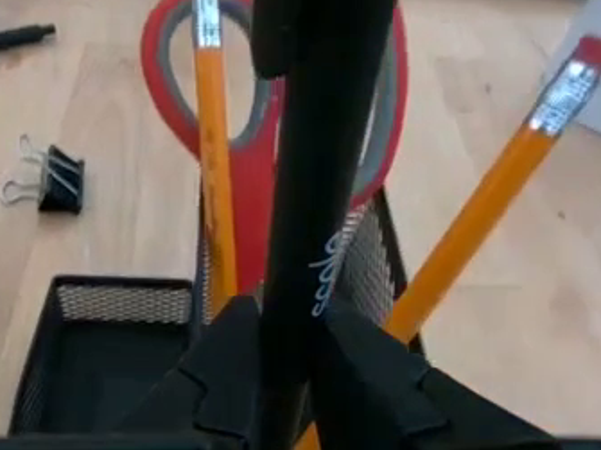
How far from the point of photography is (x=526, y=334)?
0.276 m

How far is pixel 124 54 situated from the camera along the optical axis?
362 mm

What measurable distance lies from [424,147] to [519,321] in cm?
11.7

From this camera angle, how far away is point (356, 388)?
0.237 feet

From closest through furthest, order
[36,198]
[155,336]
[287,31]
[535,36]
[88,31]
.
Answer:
[287,31], [155,336], [36,198], [88,31], [535,36]

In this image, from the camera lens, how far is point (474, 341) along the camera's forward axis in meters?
0.267

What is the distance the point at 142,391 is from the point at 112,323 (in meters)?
0.030

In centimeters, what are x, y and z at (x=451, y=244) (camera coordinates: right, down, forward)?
(3.5, 0.5, 14.6)

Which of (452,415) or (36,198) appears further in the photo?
(36,198)

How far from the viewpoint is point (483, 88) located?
40.4 cm

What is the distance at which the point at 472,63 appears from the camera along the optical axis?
423 mm

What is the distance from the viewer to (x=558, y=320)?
0.285 m

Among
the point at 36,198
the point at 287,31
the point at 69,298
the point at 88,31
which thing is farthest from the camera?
the point at 88,31

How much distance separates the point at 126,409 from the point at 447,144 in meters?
0.241

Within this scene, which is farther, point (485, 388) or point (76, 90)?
point (76, 90)

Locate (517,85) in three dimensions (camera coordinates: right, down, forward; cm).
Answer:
(14.5, -9.5, 41.5)

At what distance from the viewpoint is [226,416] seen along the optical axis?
0.201 feet

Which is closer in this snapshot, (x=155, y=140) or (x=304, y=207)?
(x=304, y=207)

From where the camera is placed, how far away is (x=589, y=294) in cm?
29.9

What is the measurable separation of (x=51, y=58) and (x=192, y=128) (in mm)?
243

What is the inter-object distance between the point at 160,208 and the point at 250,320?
0.665ft

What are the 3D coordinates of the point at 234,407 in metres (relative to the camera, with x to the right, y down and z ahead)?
(-0.007, 0.020, 0.063)

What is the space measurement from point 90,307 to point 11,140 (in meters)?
0.133
